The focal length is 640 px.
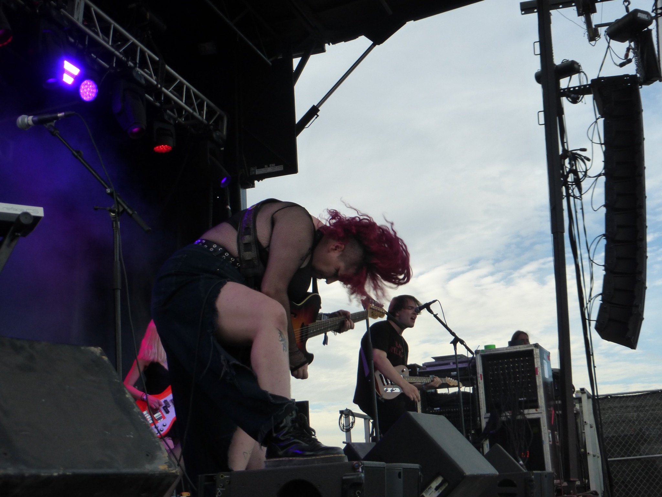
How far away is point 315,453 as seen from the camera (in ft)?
5.48

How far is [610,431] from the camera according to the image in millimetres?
5941

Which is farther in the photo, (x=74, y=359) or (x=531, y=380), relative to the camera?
(x=531, y=380)

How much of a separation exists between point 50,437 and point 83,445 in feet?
0.18

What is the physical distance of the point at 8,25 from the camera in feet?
11.2

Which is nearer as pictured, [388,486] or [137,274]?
[388,486]

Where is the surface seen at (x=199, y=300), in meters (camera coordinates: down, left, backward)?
(0.17, 0.42, -2.04)

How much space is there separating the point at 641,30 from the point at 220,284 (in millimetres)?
4480

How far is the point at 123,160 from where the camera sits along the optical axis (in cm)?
514

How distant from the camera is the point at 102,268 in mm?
4785

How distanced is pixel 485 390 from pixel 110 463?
5.48 metres

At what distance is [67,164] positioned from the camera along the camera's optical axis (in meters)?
4.59

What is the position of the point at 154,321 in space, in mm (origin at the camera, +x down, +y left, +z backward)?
(251, 604, -2189)

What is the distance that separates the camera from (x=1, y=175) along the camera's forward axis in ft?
13.4

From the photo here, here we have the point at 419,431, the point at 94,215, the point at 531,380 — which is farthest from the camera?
the point at 531,380

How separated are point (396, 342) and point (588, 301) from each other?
1496 mm

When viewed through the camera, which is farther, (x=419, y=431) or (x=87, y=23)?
(x=87, y=23)

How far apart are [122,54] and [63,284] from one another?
1.63 metres

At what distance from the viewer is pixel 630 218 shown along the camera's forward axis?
5246 millimetres

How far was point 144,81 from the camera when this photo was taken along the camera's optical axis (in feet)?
14.7

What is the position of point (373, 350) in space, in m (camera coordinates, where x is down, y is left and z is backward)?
(0.77, -0.32, -4.84)

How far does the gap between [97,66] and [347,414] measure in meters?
3.21

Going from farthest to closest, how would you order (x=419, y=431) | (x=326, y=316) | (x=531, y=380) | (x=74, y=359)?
(x=531, y=380) → (x=326, y=316) → (x=419, y=431) → (x=74, y=359)
